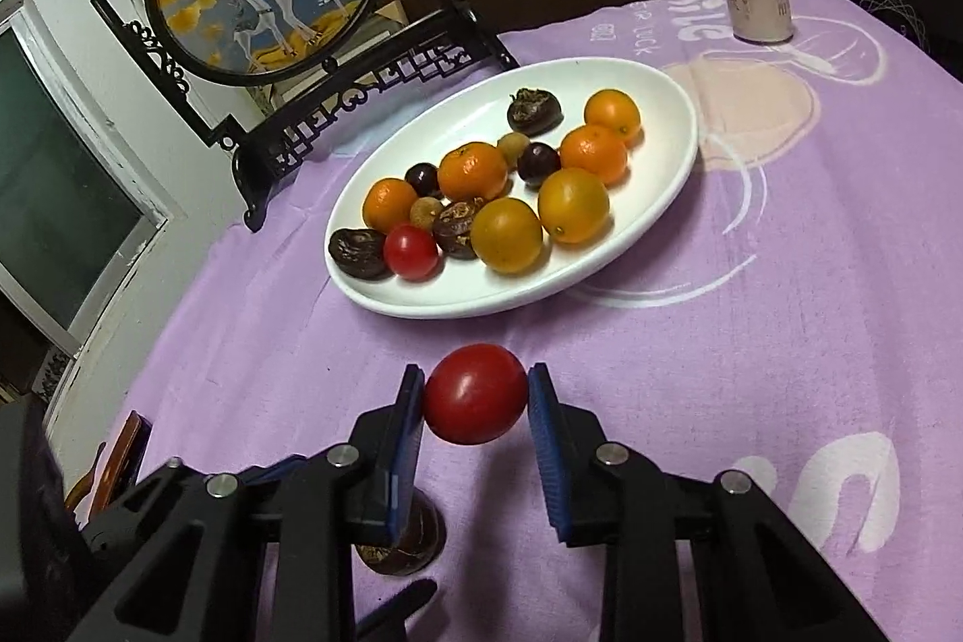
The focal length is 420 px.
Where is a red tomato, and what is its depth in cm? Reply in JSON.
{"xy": [479, 390], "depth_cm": 11.0}
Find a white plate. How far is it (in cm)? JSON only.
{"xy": [471, 116], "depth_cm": 34.8}
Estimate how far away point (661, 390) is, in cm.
14.8
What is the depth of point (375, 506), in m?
0.068
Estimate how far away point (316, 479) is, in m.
0.070
